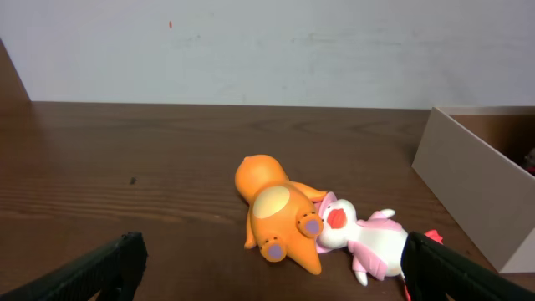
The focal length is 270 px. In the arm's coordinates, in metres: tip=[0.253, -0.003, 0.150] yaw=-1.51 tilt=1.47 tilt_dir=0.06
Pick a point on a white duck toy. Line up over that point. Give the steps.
White duck toy: at (374, 237)
Spot straight below the gripper: below the picture
Gap right in the picture ≈ 0.102 m
Gap up in the picture ≈ 0.111 m
Picture right, in the arm's axes = (cos(yaw), sin(yaw)) = (cos(-1.51), sin(-1.51)) = (0.061, -0.998)
Picture up, in the arm's axes = (-sin(yaw), cos(yaw)) = (0.998, 0.061)
Move = gap right * picture right + gap up * picture up = 0.102 * (0.061, -0.998) + 0.111 * (0.998, 0.061) = (0.117, -0.095) m
Goal = tip + move = (0.253, -0.003) + (0.117, -0.095) = (0.370, -0.098) m
Length of the move = sqrt(0.117^2 + (-0.095)^2) = 0.151 m
Lined up before the move (within 0.02 m)? 0.151 >= 0.02, so no
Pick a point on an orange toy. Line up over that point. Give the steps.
Orange toy: at (285, 224)
Spot straight below the gripper: below the picture
Gap right in the picture ≈ 0.017 m
Gap up in the picture ≈ 0.109 m
Picture right, in the arm's axes = (cos(yaw), sin(yaw)) = (cos(-1.51), sin(-1.51)) = (0.061, -0.998)
Picture up, in the arm's axes = (-sin(yaw), cos(yaw)) = (0.998, 0.061)
Move = gap right * picture right + gap up * picture up = 0.017 * (0.061, -0.998) + 0.109 * (0.998, 0.061) = (0.110, -0.010) m
Goal = tip + move = (0.253, -0.003) + (0.110, -0.010) = (0.363, -0.013) m
Length of the move = sqrt(0.110^2 + (-0.010)^2) = 0.110 m
Lined up before the move (within 0.02 m)? 0.110 >= 0.02, so no
